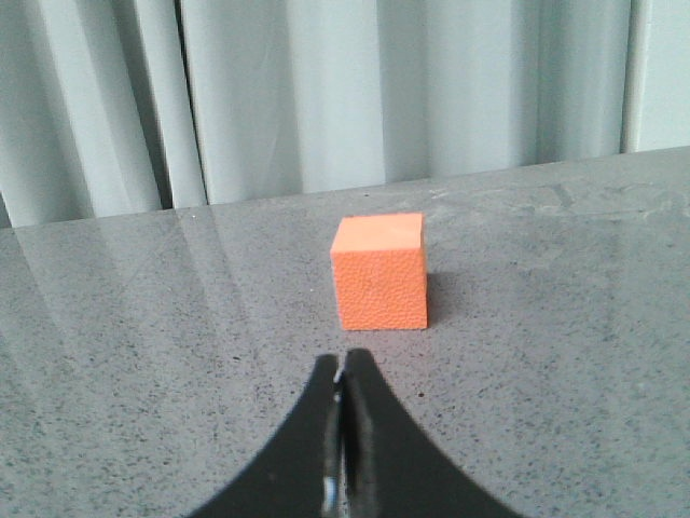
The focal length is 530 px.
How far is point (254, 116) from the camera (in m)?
0.65
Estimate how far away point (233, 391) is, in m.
0.32
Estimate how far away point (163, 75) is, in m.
0.62
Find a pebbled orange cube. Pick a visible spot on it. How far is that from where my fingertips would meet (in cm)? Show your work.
Where the fingertips would meet: at (355, 392), depth ≈ 11.7 cm
Pebbled orange cube: at (377, 250), depth ≈ 33.6 cm
Forward = object depth - fingertip depth = 33.6 - 11.7 = 21.9 cm
Right of the fingertips ≈ 2.0 cm
Down from the fingertips ≈ -2.9 cm
Total distance = sqrt(forward^2 + right^2 + down^2) = sqrt(21.9^2 + 2.0^2 + (-2.9)^2) = 22.2 cm
